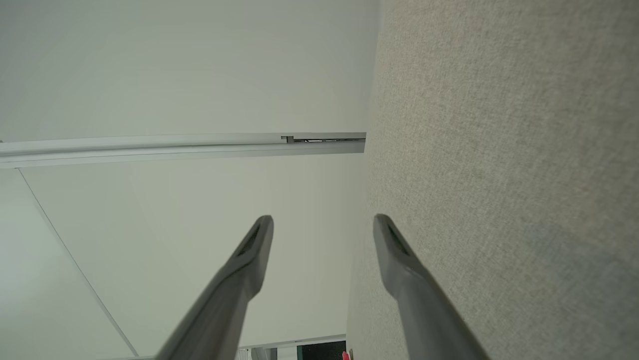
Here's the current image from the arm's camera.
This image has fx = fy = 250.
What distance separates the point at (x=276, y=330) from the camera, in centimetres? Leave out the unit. 106.4
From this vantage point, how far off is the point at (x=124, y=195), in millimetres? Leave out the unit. 742
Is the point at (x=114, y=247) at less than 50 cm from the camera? no
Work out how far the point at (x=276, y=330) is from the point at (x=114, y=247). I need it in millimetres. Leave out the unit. 696
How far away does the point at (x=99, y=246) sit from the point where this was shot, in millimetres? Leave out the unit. 807
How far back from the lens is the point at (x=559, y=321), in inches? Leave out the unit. 4.1
